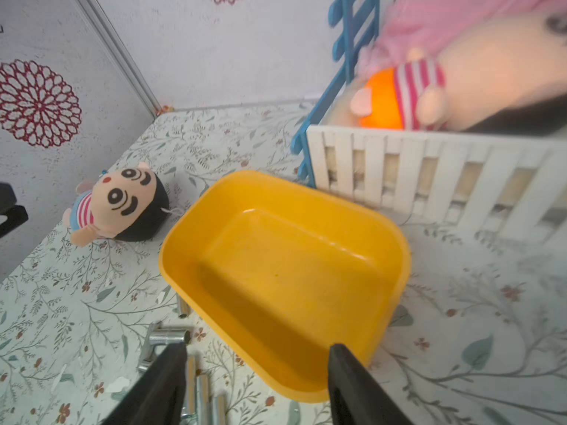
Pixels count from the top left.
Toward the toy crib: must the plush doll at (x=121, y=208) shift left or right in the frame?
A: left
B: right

B

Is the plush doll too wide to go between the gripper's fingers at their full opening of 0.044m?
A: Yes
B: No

A

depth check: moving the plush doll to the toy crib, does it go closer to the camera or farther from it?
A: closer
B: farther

A

